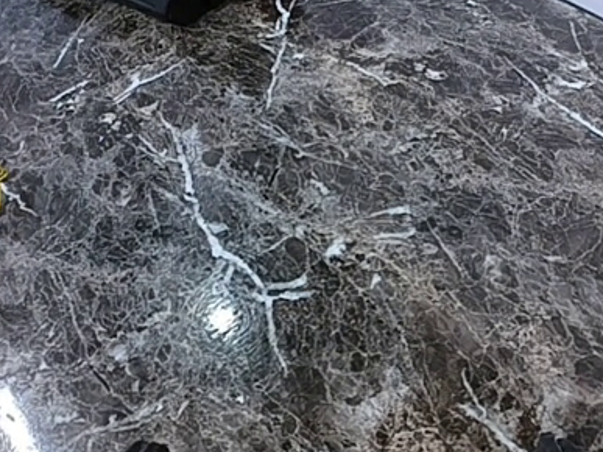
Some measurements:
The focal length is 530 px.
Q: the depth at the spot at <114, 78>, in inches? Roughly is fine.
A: It's 17 inches away.
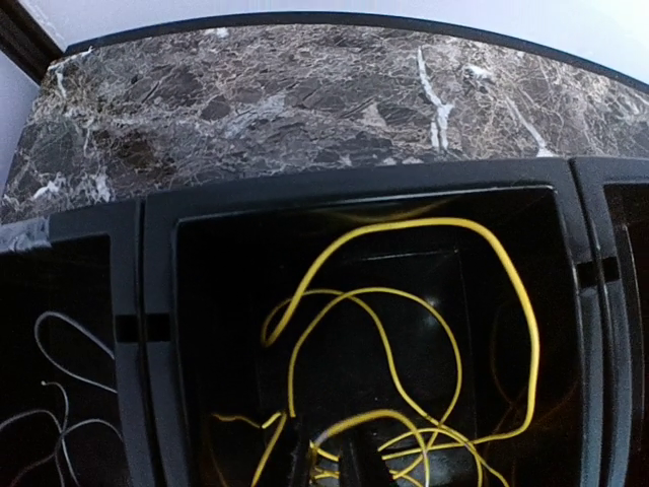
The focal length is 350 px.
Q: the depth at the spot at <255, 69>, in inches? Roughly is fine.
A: It's 7 inches away.
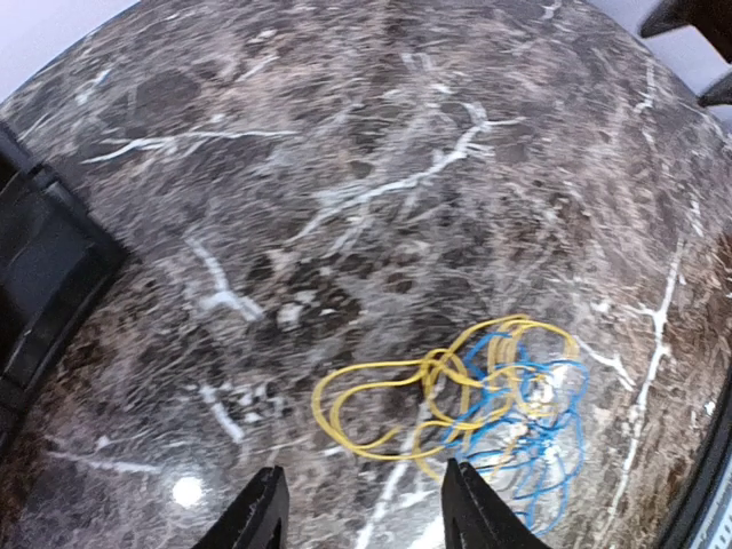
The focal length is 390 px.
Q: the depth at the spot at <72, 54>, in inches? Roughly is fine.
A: It's 11 inches away.
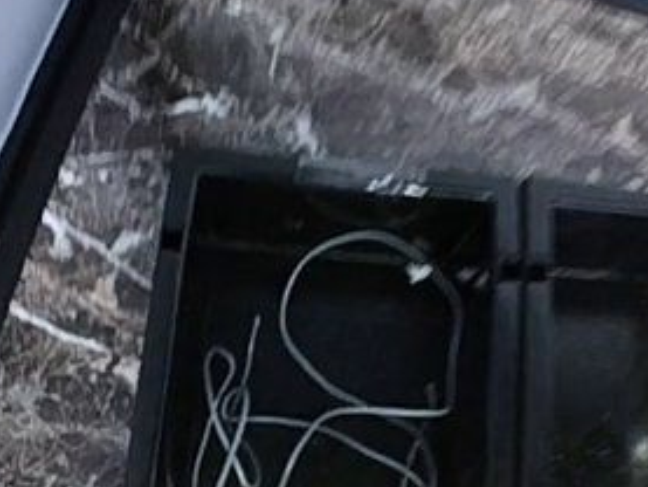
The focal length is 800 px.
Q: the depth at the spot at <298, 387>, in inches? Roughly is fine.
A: It's 13 inches away.
